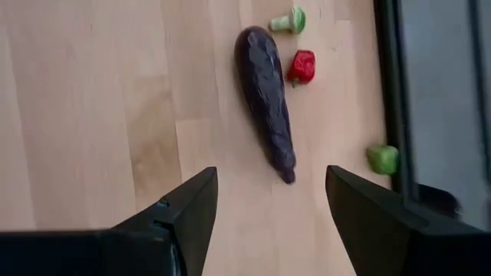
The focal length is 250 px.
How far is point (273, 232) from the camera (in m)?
0.275
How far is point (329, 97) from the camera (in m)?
0.283
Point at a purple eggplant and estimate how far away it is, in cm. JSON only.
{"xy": [266, 100], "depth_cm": 23.5}
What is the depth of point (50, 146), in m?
0.236
